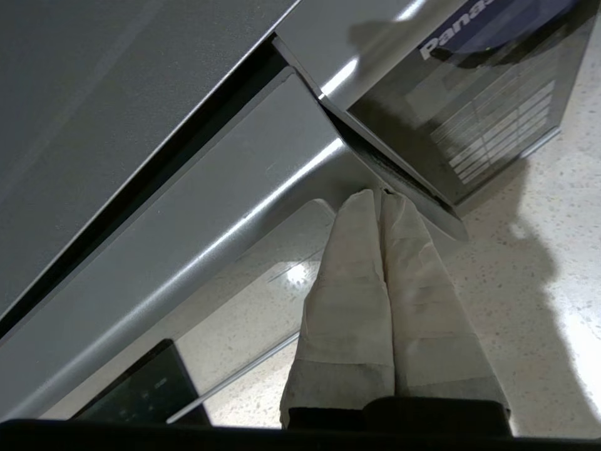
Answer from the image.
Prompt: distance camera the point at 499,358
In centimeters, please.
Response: 31.2 cm.

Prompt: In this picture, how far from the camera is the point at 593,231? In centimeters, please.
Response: 28.2 cm.

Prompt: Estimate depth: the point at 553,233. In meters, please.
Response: 0.295 m.

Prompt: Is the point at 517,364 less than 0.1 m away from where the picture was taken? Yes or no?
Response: No.

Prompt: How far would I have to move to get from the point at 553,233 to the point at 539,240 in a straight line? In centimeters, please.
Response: 1.1 cm.

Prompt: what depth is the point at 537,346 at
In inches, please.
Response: 11.8 in.

